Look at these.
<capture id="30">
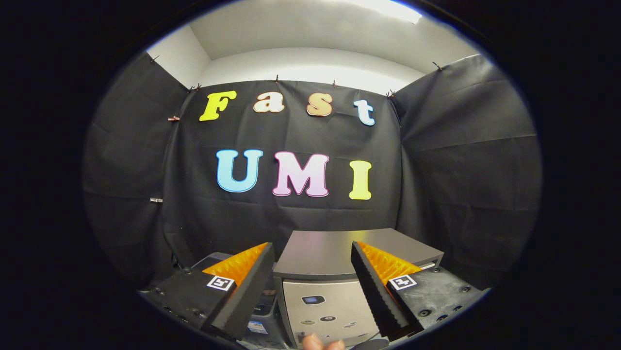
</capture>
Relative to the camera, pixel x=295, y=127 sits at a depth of 103.2 cm.
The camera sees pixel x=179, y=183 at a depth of 83.1 cm.
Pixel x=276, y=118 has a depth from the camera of 101.9 cm.
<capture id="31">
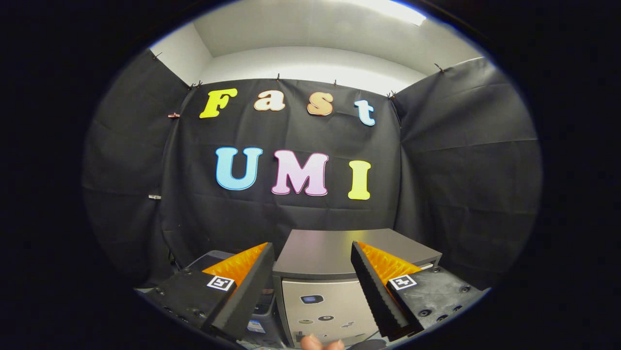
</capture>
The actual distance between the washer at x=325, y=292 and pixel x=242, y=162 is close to 92.2 cm.
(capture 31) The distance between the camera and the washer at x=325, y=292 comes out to 25.6 cm.
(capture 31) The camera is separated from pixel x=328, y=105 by 109.5 cm.
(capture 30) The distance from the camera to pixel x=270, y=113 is 101.7 cm.
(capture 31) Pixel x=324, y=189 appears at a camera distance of 100.5 cm.
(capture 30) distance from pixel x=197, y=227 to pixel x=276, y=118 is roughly 103.2 cm
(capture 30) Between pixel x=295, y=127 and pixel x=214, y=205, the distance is 80.5 cm.
